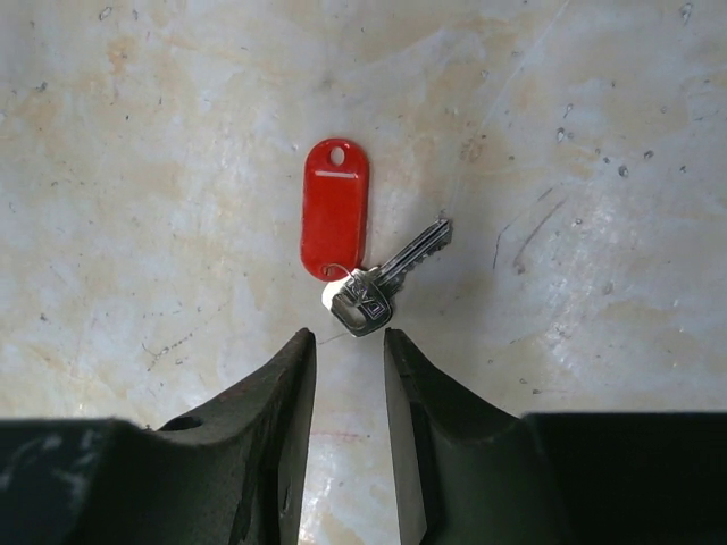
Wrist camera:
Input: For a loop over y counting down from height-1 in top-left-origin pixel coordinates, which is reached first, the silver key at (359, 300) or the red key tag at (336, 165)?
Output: the silver key
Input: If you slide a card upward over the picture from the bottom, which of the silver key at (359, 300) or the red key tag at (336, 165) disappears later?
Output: the red key tag
